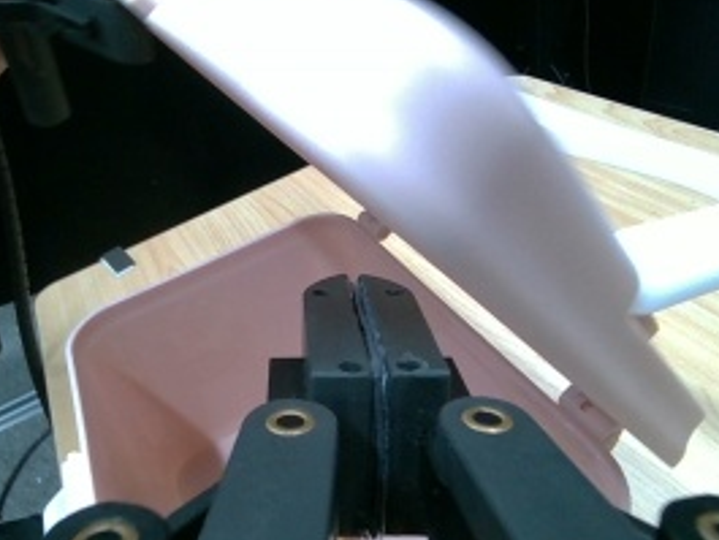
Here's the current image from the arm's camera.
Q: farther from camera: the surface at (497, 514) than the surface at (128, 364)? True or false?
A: False.
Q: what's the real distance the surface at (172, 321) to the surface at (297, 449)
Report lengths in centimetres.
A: 26.1 cm.
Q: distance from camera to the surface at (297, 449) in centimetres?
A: 6.4 cm.
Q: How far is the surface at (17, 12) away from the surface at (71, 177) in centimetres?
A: 67.9 cm.
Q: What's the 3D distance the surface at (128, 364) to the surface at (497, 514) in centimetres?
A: 28.5 cm.
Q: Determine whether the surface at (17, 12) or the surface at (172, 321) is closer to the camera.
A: The surface at (17, 12).
